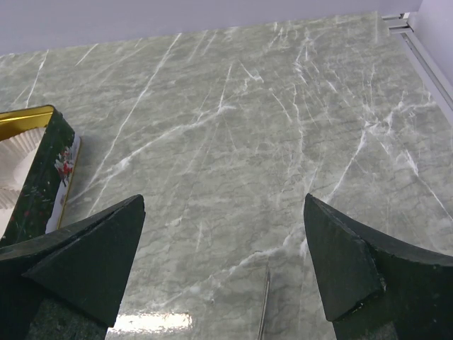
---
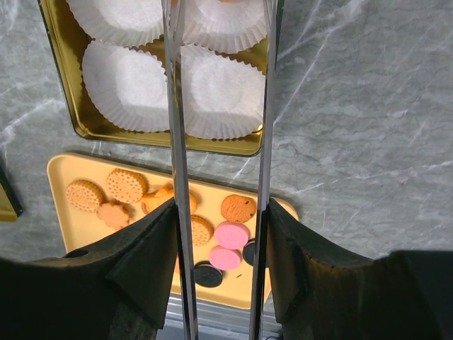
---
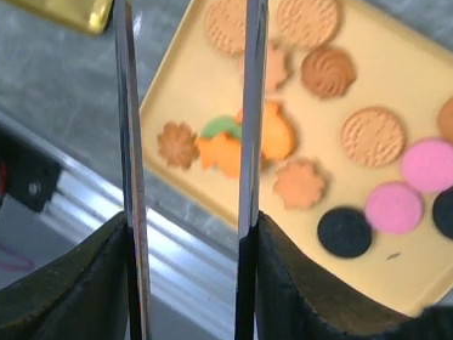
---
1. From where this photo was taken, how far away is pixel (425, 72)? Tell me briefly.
Roughly 14.3 inches from the viewpoint.
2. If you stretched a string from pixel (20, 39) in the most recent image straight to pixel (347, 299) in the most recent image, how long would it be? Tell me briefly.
It's about 18.7 inches.
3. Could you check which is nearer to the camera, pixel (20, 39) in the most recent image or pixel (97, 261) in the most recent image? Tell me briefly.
Pixel (97, 261) in the most recent image, I think.
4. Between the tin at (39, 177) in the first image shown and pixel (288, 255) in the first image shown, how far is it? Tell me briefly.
Around 9.6 inches.
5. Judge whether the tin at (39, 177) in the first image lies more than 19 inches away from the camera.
No
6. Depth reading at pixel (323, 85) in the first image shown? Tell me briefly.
The camera is 14.2 inches from pixel (323, 85) in the first image shown.
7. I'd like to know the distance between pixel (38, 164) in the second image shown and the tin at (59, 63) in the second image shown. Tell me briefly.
7.2 inches
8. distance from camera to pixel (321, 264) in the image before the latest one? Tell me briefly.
It's 2.4 inches away.
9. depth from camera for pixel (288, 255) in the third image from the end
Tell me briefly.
I'd say 9.5 inches.
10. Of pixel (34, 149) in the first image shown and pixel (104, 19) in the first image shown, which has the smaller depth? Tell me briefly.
Pixel (34, 149) in the first image shown, I think.
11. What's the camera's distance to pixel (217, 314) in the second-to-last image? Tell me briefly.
I'd say 18.6 inches.
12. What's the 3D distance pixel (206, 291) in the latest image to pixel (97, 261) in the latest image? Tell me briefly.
Roughly 15.8 inches.
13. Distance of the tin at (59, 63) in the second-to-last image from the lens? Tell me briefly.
8.6 inches from the camera.
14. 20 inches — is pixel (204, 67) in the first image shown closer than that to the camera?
Yes
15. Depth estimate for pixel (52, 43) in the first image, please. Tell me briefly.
About 19.1 inches.
